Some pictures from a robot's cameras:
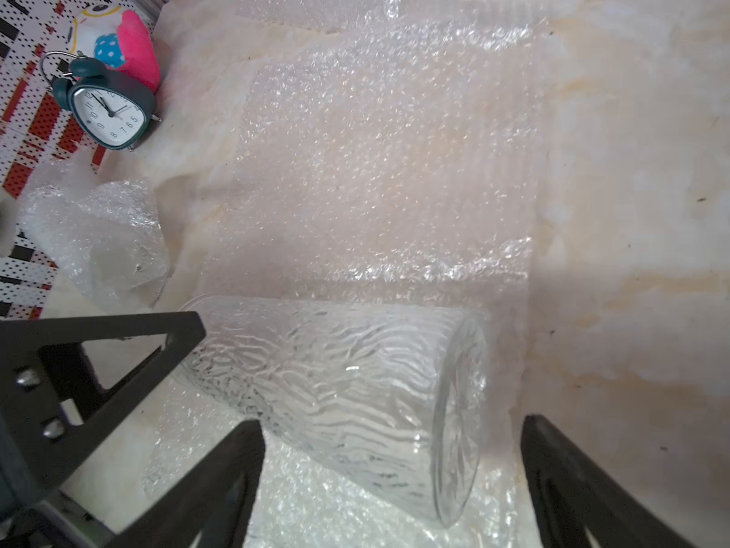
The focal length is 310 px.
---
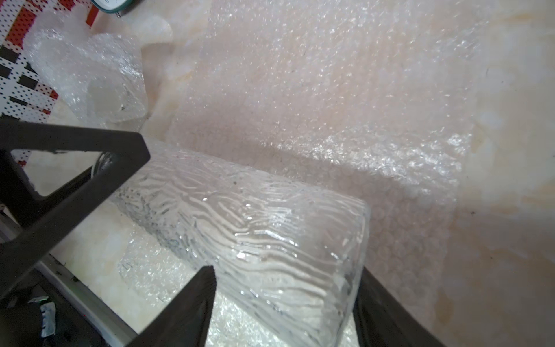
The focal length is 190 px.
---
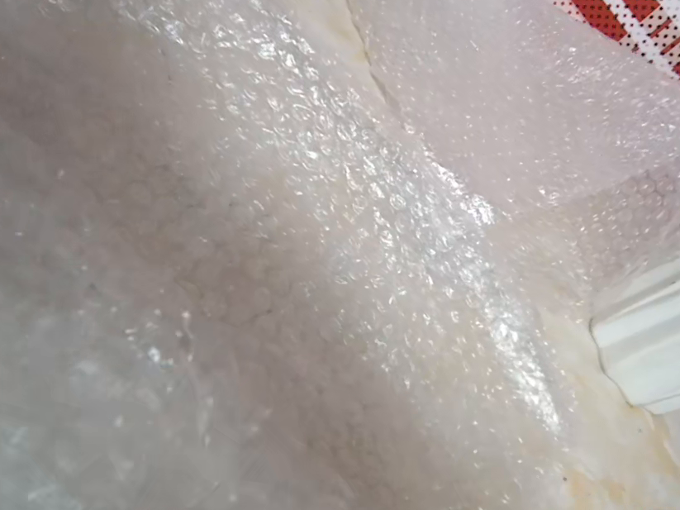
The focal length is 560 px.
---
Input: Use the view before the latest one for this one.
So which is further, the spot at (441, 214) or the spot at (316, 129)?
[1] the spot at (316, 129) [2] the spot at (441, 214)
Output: [1] the spot at (316, 129)
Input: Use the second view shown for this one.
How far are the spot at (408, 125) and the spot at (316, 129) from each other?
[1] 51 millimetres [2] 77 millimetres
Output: [2] 77 millimetres
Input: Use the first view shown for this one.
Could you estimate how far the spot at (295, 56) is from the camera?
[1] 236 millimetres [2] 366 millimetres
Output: [2] 366 millimetres
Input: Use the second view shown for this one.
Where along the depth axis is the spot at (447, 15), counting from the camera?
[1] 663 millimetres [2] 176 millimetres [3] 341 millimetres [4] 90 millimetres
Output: [2] 176 millimetres
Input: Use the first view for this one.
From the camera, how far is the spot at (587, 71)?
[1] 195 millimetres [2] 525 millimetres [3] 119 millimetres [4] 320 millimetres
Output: [1] 195 millimetres
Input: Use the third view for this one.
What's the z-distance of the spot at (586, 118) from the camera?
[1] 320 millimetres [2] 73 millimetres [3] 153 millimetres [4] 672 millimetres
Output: [1] 320 millimetres
